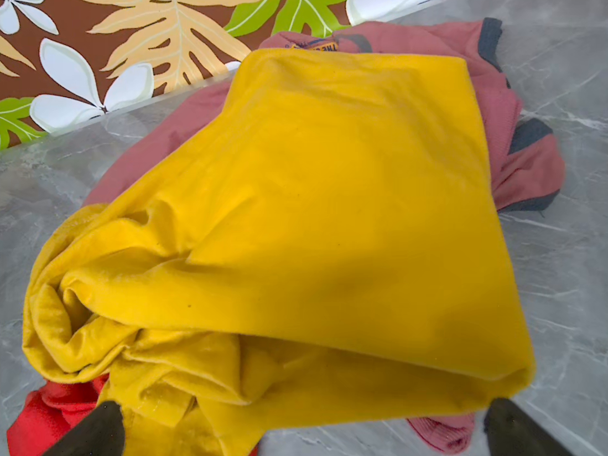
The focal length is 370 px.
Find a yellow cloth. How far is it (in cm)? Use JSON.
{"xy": [289, 284], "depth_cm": 17.1}
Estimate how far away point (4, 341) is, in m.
0.388
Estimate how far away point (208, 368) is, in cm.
15.4
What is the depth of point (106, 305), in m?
0.192
